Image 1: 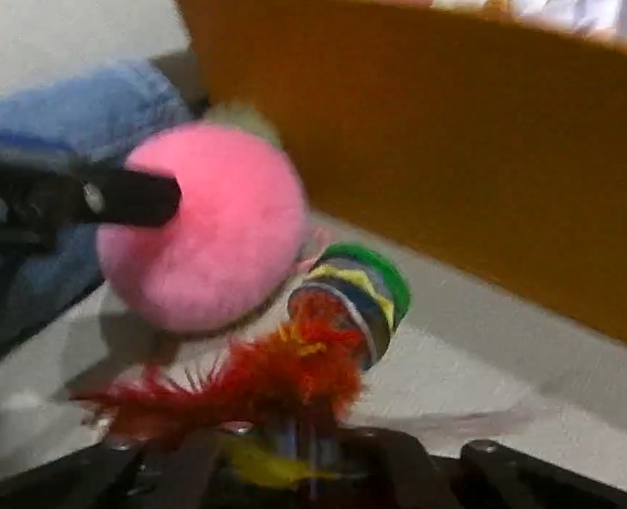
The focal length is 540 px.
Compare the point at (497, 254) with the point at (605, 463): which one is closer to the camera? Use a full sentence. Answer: The nearer to the camera, of the point at (497, 254) and the point at (605, 463), is the point at (605, 463).
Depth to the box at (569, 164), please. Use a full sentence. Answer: Measured from the camera, the box at (569, 164) is 14.7 centimeters away.
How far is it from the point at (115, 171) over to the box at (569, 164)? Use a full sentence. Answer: Going straight from the point at (115, 171) to the box at (569, 164) covers 13.0 centimeters.
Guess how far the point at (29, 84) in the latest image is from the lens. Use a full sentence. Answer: From where the picture was taken, the point at (29, 84) in the latest image is about 31.7 centimeters away.
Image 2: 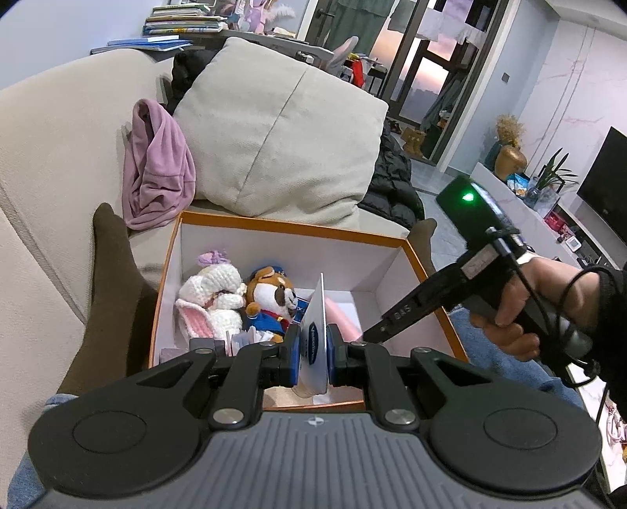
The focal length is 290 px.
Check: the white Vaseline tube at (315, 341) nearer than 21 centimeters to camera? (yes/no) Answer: yes
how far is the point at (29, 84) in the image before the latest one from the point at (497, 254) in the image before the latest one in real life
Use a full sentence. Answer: A straight line from the point at (497, 254) in the image before the latest one to the point at (29, 84) in the image before the latest one would be 30.8 centimeters long.
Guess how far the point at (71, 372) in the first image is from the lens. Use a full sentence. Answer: The distance between the camera and the point at (71, 372) in the first image comes out to 23.2 centimeters.
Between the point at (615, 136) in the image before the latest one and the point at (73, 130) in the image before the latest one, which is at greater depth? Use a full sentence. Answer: Between the point at (615, 136) in the image before the latest one and the point at (73, 130) in the image before the latest one, the one lying at greater depth is the point at (73, 130) in the image before the latest one.
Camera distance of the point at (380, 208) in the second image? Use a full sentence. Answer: The photo places the point at (380, 208) in the second image at a depth of 68.1 centimeters.
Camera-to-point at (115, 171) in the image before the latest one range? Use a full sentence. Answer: The point at (115, 171) in the image before the latest one appears at a camera distance of 14.3 centimeters.
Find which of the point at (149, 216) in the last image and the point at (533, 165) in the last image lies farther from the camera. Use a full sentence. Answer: Looking at the point at (149, 216) in the last image and the point at (533, 165) in the last image, the one further back is the point at (533, 165) in the last image.
